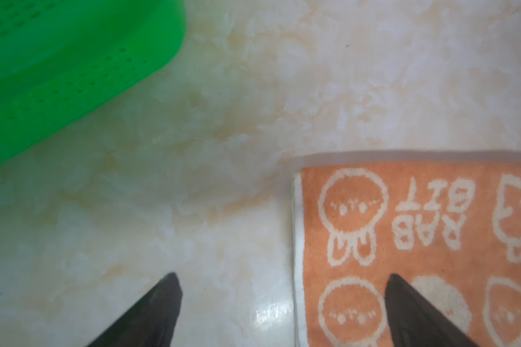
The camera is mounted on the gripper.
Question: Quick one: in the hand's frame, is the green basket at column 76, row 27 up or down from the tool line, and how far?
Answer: 9.1 centimetres up

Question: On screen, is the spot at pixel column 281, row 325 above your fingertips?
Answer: no

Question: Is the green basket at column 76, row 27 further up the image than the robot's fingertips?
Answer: yes

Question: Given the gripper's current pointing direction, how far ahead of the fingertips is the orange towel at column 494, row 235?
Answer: 6.0 centimetres

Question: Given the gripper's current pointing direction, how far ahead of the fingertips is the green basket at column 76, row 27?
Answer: 1.5 centimetres

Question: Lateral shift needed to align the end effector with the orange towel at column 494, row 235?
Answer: 15.8 centimetres right

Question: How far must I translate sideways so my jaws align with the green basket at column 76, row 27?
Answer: 5.9 centimetres left

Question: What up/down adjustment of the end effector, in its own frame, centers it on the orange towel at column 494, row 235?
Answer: 3.3 centimetres down

